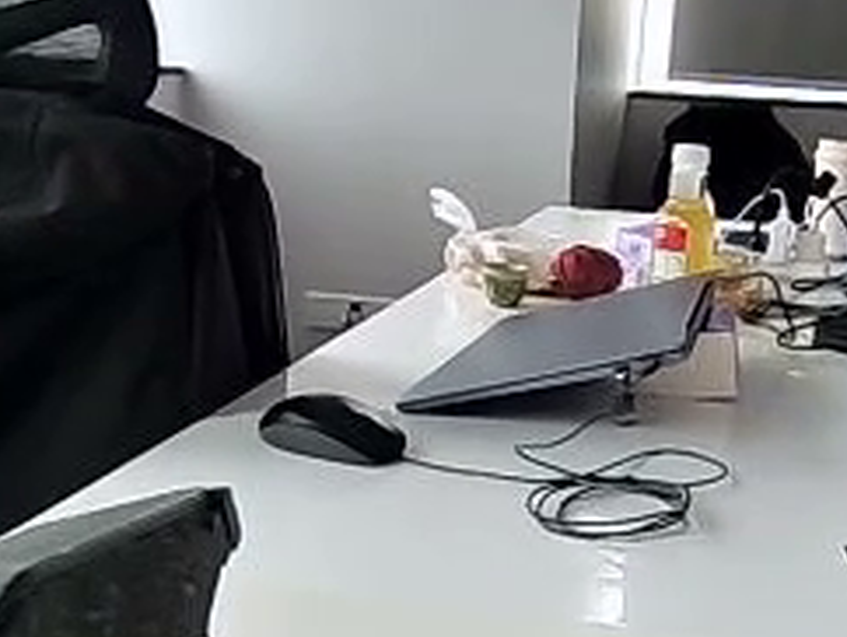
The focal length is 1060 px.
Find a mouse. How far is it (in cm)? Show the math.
Position in the image: (316, 425)
Endpoints: (265, 413), (405, 444)
Size in the image = sqrt((405 - 265)^2 + (444 - 413)^2) = 143 px
Actual size ≈ 10.4 cm
Depth = focal length * actual size / size in the image = 1060 * 10.4 / 143 = 77.1 cm
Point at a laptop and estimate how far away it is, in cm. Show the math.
Position in the image: (621, 337)
Endpoints: (420, 379), (705, 320)
Size in the image = sqrt((705 - 420)^2 + (379 - 320)^2) = 291 px
Actual size ≈ 24.0 cm
Depth = focal length * actual size / size in the image = 1060 * 24.0 / 291 = 87.4 cm
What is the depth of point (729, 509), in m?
0.690
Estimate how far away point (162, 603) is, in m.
0.087
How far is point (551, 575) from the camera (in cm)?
58.4
